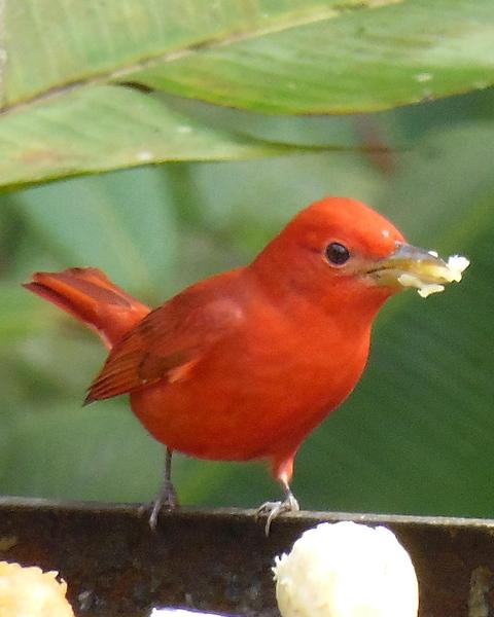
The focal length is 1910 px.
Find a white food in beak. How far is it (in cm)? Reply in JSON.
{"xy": [445, 274], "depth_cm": 57.4}
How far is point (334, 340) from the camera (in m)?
0.648
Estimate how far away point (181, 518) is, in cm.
55.1
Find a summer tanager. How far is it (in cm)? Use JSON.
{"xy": [248, 339], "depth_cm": 65.7}
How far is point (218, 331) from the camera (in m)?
0.667
